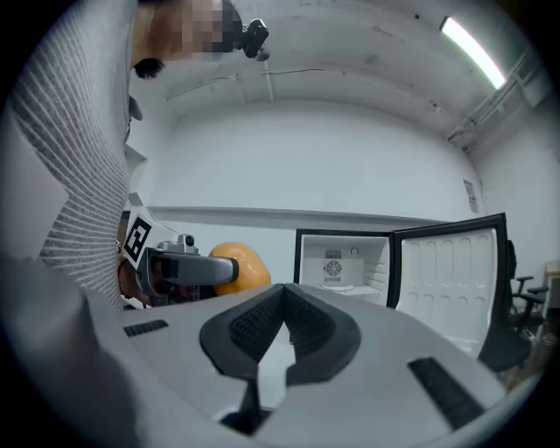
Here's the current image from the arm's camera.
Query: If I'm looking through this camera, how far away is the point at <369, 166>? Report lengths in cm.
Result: The camera is 121 centimetres from the point at <369, 166>.
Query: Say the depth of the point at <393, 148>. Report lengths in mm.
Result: Approximately 1233 millimetres.
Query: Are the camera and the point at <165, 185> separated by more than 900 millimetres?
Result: yes
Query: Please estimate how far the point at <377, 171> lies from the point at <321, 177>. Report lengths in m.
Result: ~0.65 metres
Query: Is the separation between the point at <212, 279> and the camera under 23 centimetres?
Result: yes
